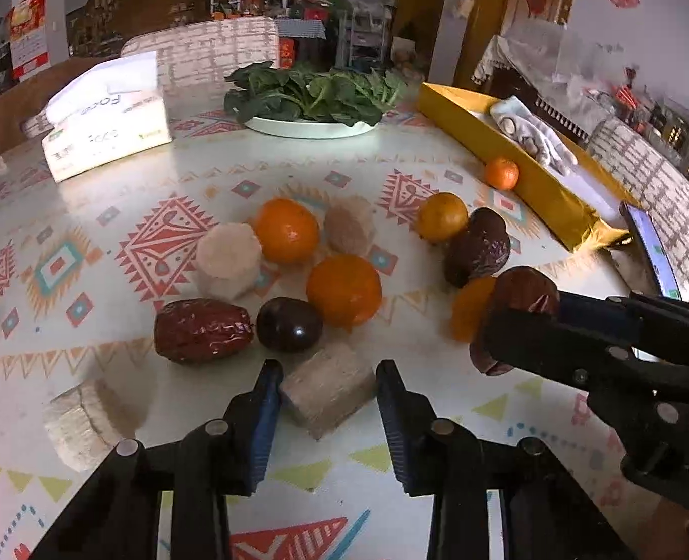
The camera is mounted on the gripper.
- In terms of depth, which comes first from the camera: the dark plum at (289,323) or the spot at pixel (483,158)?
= dark plum at (289,323)
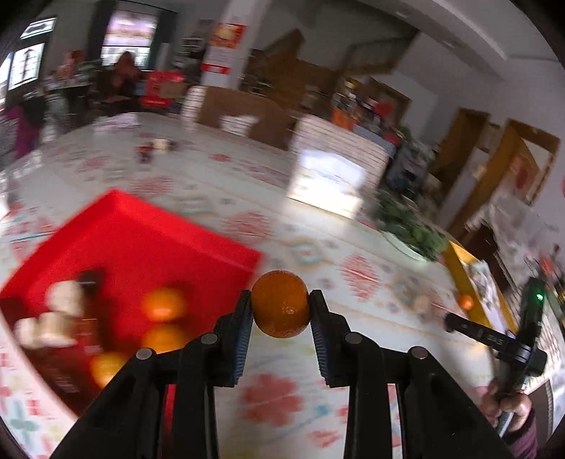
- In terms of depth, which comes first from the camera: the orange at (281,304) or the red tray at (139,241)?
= orange
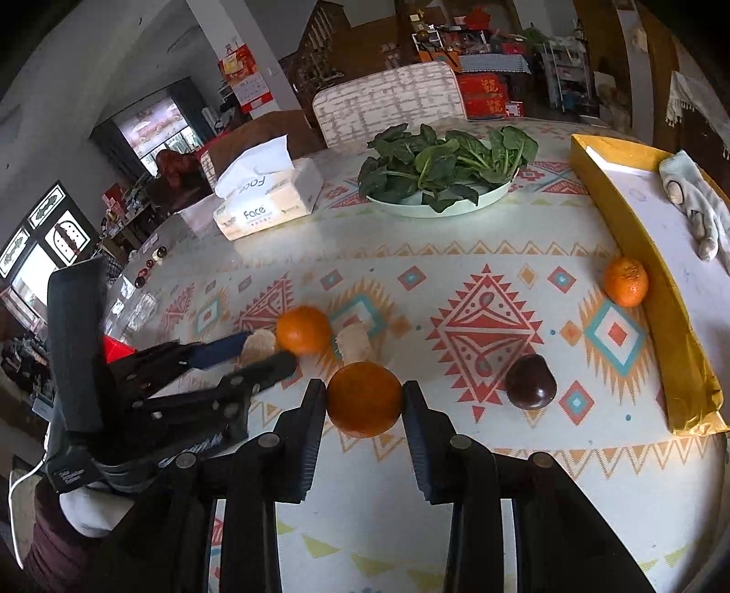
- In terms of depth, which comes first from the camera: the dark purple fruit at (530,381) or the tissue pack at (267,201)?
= dark purple fruit
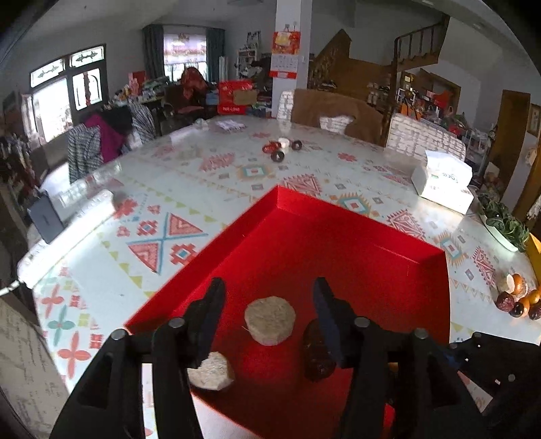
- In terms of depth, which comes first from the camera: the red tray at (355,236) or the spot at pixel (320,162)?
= red tray at (355,236)
